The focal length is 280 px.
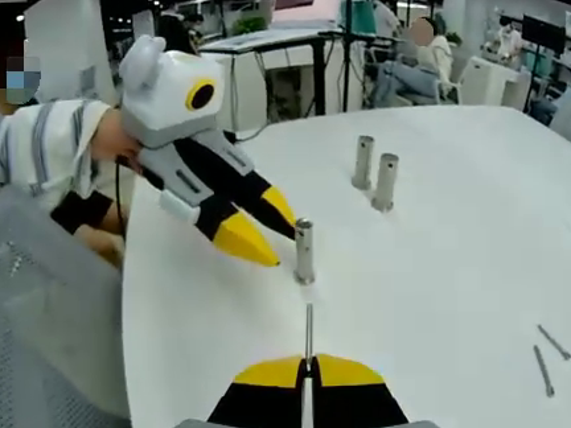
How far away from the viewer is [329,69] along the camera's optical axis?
1.801 meters

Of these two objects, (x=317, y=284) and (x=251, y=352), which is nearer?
(x=251, y=352)

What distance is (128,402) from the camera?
155mm

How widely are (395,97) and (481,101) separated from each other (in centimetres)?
153.7

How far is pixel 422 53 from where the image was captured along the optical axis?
1.909 metres

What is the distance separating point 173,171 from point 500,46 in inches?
186.19

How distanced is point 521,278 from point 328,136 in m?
0.369

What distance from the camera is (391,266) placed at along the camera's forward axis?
244mm

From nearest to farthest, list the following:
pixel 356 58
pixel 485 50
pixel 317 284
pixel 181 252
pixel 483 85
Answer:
pixel 317 284 → pixel 181 252 → pixel 356 58 → pixel 483 85 → pixel 485 50

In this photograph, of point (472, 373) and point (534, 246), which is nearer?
point (472, 373)

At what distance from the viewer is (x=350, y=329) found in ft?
0.654

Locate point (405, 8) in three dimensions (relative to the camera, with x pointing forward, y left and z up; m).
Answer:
(4.088, -2.264, 4.155)

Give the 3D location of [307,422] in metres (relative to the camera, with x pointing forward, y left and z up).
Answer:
(0.149, -0.013, -0.138)

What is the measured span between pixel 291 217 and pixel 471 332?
182 millimetres

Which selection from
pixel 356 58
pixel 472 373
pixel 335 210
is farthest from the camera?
pixel 356 58

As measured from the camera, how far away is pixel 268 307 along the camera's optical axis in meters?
0.222

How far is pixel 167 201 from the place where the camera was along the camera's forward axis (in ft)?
0.630

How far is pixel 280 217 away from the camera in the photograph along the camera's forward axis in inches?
8.89

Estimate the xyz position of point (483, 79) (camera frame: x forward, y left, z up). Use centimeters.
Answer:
(228.6, -214.9, 155.2)

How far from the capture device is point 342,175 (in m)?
0.372

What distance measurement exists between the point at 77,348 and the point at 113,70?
5288mm

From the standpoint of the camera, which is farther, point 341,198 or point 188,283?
point 341,198

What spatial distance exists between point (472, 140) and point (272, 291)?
499mm
